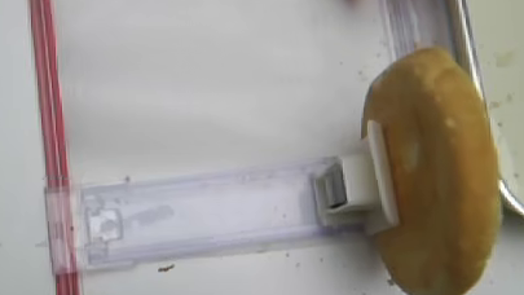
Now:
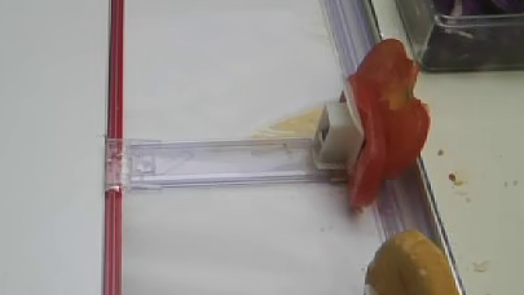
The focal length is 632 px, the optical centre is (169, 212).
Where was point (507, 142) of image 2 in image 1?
out of view
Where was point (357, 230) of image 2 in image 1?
[357, 18]
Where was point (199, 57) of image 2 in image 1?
out of view
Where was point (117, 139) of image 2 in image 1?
out of view
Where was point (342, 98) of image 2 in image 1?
out of view
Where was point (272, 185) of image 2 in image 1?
out of view
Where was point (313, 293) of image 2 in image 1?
[299, 109]
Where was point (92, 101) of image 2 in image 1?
out of view
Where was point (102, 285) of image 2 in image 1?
[40, 119]
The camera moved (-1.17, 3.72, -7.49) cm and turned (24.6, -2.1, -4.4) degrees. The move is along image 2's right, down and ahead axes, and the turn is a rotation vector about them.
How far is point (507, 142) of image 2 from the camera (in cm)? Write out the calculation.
Match in image 1: out of view, so can't triangulate
Estimated depth ≈ 40.7 cm
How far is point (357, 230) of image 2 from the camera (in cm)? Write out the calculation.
Match in image 1: (357, 18)
Lens distortion: small
Without the rotation = (357, 18) rotated by (-24.6, 2.1, 4.4) degrees = (380, 310)
Parallax in y = 310 − 230 = 80 px
Pixels from centre = 310 − 212 = 98 px
Depth = (focal length × move down − pixels from centre × move ahead) ÷ parallax = (632 × 3.72 − 98 × (-7.49)) ÷ 80 = (2351.04 − (-734.02)) ÷ 80 = 3085.06 ÷ 80 = 38.6 cm
